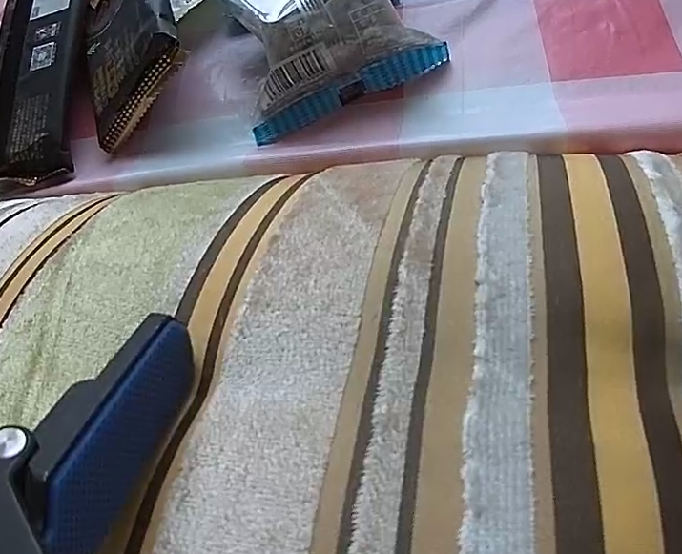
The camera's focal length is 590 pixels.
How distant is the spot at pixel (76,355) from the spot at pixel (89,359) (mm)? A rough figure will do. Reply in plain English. The estimated distance from the spot at pixel (76,355) to the spot at pixel (89,359) is 5 mm.
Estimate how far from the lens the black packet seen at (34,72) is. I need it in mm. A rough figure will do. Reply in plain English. Seen from the camera, the black packet seen at (34,72) lies at a depth of 238 mm.
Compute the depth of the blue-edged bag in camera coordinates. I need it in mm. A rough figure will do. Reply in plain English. Relative to the camera, the blue-edged bag sits at a depth of 193 mm.
